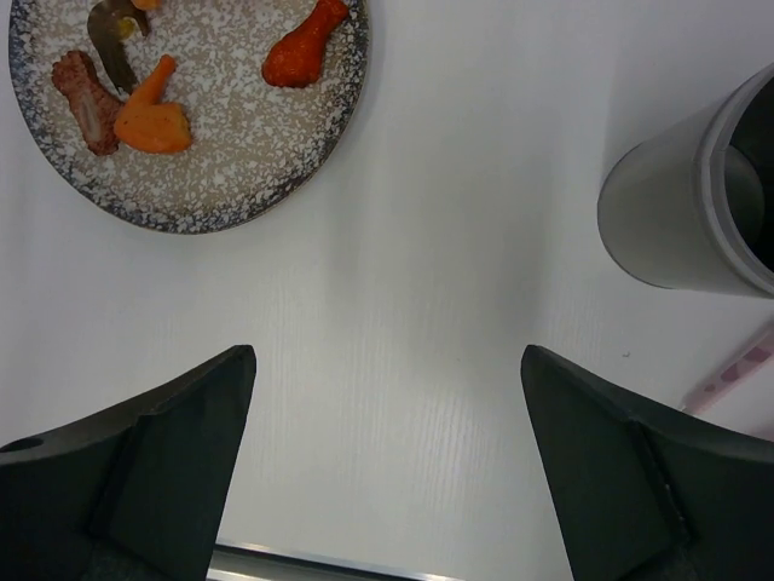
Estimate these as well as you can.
(1) If the hand sits mid-frame, which side of it, right or left, has more room to spare because of the food @ x=94, y=108?
[A] left [B] right
Solution: B
(2) Which way, left or right, would I slide the gripper in a photo edit to move it toward the food @ x=94, y=108?
[A] left [B] right
Solution: A
